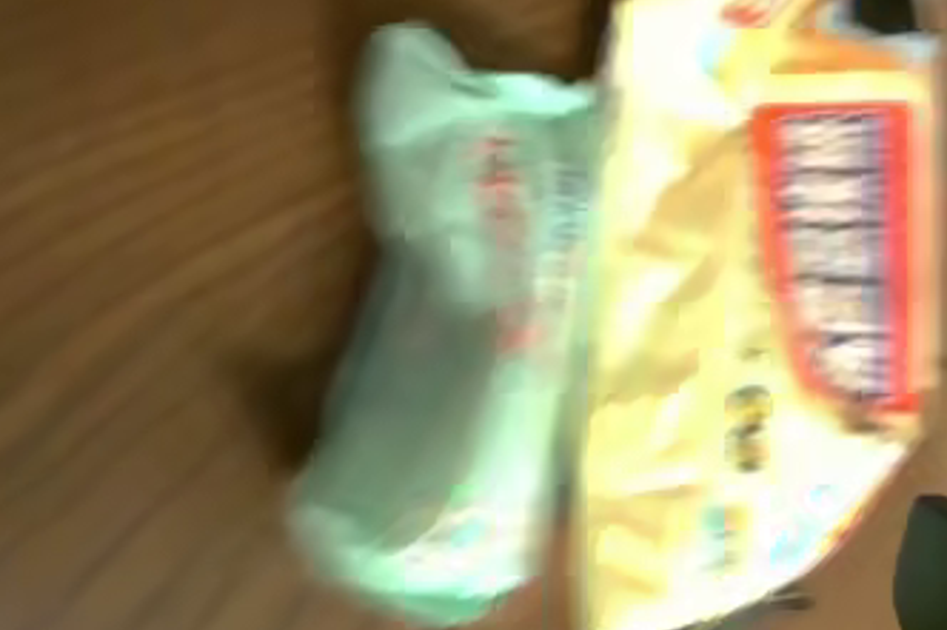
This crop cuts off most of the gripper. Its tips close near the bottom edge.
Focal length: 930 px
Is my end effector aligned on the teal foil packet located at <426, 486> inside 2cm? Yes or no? No
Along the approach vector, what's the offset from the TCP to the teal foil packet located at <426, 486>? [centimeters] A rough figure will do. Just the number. 6
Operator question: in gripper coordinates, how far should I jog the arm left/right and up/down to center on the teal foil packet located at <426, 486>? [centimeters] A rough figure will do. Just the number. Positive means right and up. [1, -3]
